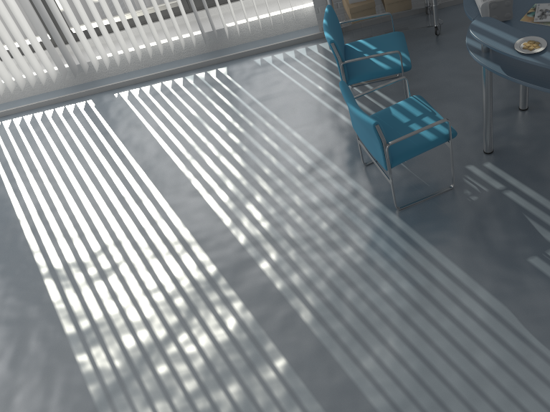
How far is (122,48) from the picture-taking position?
560cm

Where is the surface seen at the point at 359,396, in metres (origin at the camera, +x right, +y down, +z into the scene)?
(0.41, 0.93, 3.08)

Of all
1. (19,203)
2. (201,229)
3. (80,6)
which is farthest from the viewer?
(80,6)

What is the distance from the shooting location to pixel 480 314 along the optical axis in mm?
3221

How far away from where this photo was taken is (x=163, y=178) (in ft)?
15.4

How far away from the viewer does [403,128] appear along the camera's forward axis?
3.79 meters

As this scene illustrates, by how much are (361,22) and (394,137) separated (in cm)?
193

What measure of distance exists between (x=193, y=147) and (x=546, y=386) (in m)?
3.01

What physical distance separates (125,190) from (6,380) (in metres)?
1.55

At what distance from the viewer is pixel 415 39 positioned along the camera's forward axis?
5159mm

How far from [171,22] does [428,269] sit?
144 inches

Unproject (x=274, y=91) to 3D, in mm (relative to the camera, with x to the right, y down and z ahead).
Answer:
(-4, -921, 5133)

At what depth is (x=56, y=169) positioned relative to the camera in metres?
5.11

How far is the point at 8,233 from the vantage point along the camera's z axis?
4.68 metres

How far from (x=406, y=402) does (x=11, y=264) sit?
9.39 feet

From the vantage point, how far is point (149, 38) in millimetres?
5877

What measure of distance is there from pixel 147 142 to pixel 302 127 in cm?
126

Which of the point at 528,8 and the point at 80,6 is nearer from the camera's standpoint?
the point at 528,8

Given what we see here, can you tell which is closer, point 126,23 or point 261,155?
point 261,155

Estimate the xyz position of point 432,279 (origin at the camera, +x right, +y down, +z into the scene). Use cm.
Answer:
(86, 41, 345)

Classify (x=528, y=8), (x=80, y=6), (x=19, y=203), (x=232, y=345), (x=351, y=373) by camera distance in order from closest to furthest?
1. (x=351, y=373)
2. (x=232, y=345)
3. (x=528, y=8)
4. (x=19, y=203)
5. (x=80, y=6)

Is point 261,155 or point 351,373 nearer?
point 351,373

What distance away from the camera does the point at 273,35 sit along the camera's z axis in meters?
5.75
